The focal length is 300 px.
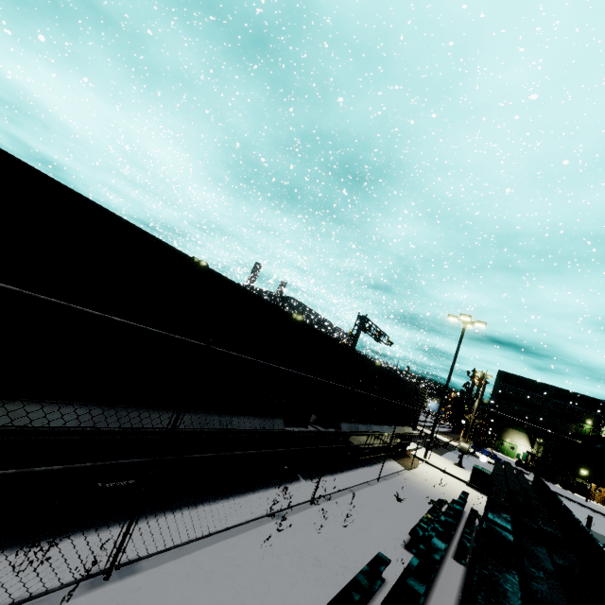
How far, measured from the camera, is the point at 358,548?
6695 mm

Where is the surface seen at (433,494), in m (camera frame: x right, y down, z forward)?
(5.65, 8.30, 13.05)

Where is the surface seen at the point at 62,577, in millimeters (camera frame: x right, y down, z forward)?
(-2765, 3168, 3490)

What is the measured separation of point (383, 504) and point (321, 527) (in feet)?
14.2

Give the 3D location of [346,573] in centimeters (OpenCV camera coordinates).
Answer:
(83, 511, 571)

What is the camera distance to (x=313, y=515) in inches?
288

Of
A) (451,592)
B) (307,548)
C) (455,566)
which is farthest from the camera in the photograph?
(455,566)

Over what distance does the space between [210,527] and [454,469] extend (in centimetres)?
2030

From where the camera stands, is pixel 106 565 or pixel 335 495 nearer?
pixel 106 565

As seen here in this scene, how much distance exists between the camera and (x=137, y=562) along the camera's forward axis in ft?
13.5

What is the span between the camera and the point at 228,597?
4199 millimetres

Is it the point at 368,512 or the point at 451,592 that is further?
the point at 368,512

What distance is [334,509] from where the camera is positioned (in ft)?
26.4

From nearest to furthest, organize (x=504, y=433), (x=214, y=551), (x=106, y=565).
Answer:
(x=106, y=565) → (x=214, y=551) → (x=504, y=433)

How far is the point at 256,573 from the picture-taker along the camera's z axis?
4.84 metres

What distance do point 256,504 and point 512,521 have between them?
4901 millimetres

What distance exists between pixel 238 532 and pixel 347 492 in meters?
5.06

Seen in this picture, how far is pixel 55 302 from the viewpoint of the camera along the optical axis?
275 cm

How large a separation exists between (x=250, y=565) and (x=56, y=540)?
2883mm

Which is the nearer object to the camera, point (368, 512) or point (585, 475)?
point (368, 512)

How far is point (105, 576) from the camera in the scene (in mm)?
3748

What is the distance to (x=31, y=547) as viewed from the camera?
3.33 metres

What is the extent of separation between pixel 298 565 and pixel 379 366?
25.3 ft
